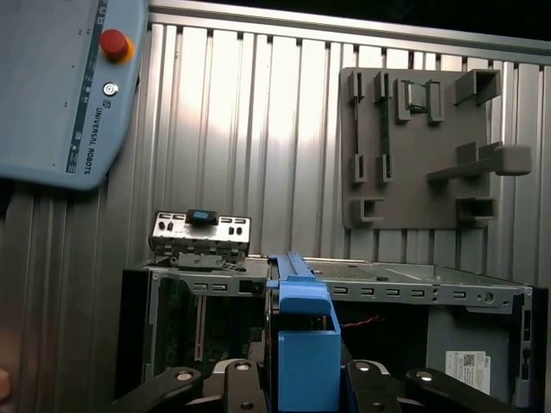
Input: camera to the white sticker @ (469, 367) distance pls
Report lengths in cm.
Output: 30.1 cm.
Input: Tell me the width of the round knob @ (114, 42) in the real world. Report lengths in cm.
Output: 2.9 cm.
